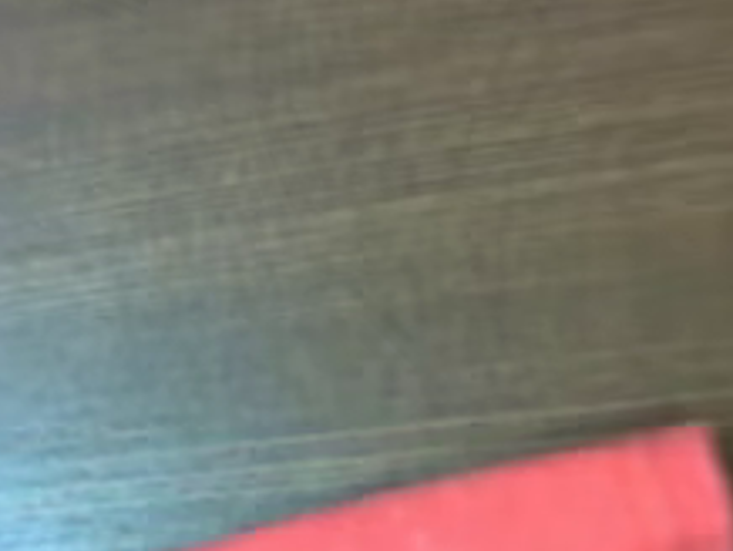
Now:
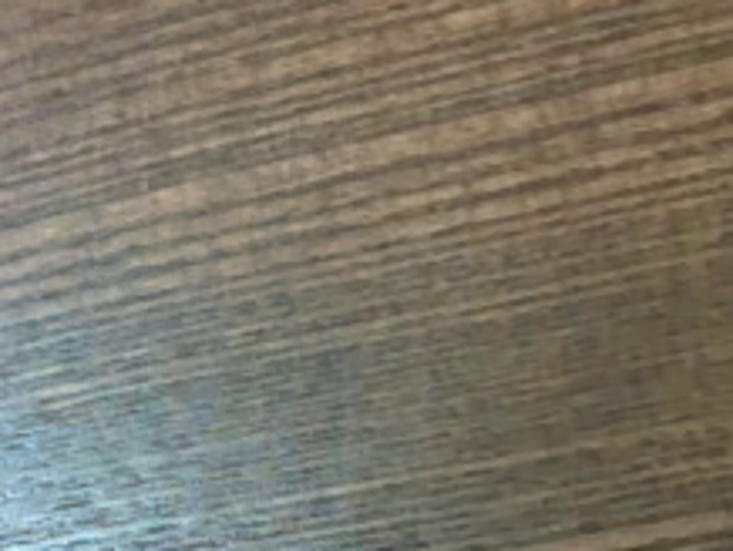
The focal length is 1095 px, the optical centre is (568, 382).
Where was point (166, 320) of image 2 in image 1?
[405, 272]
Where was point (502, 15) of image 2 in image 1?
[606, 119]
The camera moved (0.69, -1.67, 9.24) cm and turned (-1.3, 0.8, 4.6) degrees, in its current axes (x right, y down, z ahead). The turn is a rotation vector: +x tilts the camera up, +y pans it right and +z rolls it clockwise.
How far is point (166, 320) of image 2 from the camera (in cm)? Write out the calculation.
Match in image 1: (405, 272)
Lens distortion: small
Corrected for the turn = (405, 272) rotated by (1.3, -0.8, -4.6) degrees = (380, 261)
Parallax in x = 380 - 166 = 214 px
Pixels from centre = 380 - 568 = -188 px
Depth = (focal length · move right - pixels from centre · move ahead) / parallax = (1095 · 0.69 - (-188) · 9.24) / 214 = (755.55 - (-1737.12)) / 214 = 2492.67 / 214 = 11.6 cm
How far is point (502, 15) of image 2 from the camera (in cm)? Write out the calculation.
Match in image 1: (606, 119)
Lens distortion: small
Corrected for the turn = (606, 119) rotated by (1.3, -0.8, -4.6) degrees = (569, 91)
Parallax in y = 91 - 15 = 76 px
Pixels from centre = 91 - 382 = -291 px
Depth = (focal length · move down - pixels from centre · move ahead) / parallax = (1095 · (-1.67) - (-291) · 9.24) / 76 = (-1828.65 - (-2688.84)) / 76 = 860.19 / 76 = 11.3 cm
